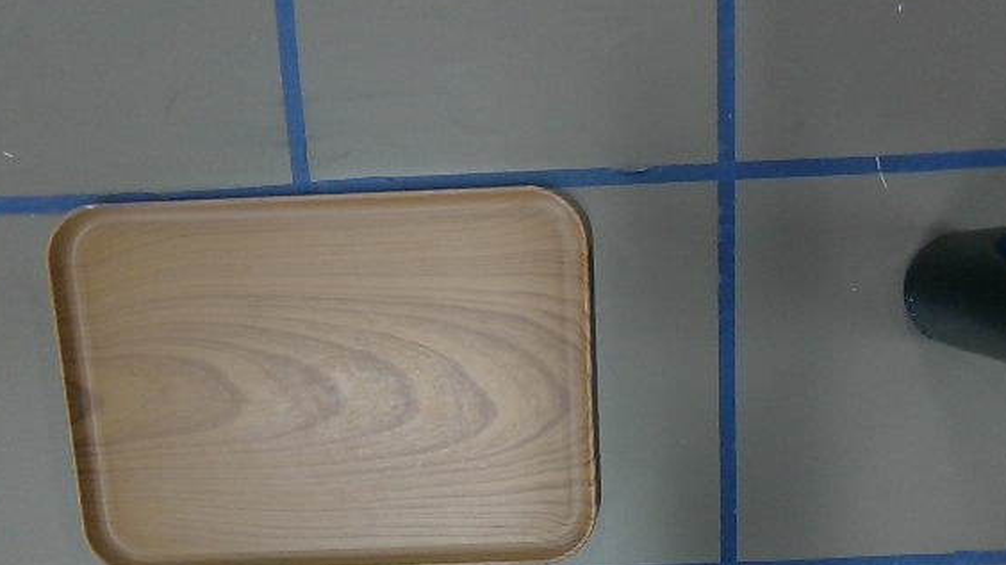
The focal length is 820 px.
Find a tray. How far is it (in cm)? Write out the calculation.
Pixel: (320, 382)
Opposite edges: (67, 394), (591, 372)
Apparent size = sqrt((591 - 67)**2 + (394 - 372)**2) = 524 px
Physical size ~ 31.2 cm
Depth = focal length * physical size / apparent size = 820 * 31.2 / 524 = 48.8 cm
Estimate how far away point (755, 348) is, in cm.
48.8
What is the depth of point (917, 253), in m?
0.478
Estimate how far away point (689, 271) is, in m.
0.480
